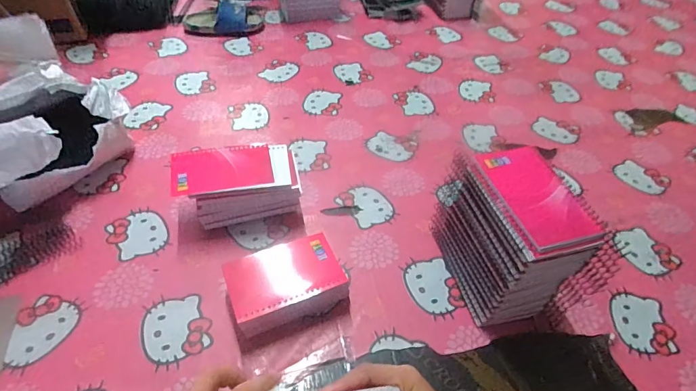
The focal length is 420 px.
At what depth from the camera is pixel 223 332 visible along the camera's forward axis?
0.485m

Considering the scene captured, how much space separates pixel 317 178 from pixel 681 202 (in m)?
0.586

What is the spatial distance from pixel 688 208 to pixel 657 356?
0.971ft

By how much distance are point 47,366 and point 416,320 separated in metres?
0.413

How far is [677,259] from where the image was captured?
59.5 cm

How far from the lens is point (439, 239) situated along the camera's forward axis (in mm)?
585

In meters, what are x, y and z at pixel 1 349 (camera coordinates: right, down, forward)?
(-0.379, 0.169, 0.458)

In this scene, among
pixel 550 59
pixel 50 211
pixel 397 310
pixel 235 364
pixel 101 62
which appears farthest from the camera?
pixel 550 59

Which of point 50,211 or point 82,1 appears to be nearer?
point 50,211

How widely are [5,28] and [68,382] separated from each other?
0.580 meters

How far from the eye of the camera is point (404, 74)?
0.902 metres

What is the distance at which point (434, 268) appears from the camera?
1.843ft

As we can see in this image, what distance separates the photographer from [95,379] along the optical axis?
1.454 feet

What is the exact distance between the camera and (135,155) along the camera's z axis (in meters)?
0.680

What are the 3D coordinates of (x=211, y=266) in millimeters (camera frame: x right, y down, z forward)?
(-178, 92, 545)

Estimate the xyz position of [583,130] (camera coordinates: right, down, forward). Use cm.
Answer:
(44.2, -12.1, 78.4)

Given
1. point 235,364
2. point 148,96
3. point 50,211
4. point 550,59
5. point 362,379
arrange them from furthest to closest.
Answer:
1. point 550,59
2. point 148,96
3. point 50,211
4. point 235,364
5. point 362,379

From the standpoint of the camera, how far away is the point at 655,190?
0.690 m

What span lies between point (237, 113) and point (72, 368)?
47.4 centimetres

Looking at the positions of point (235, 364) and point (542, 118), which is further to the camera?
point (542, 118)

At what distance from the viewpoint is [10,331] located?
47.2 cm

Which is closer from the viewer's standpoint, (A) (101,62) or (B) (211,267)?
(B) (211,267)

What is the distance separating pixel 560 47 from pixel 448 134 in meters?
0.490
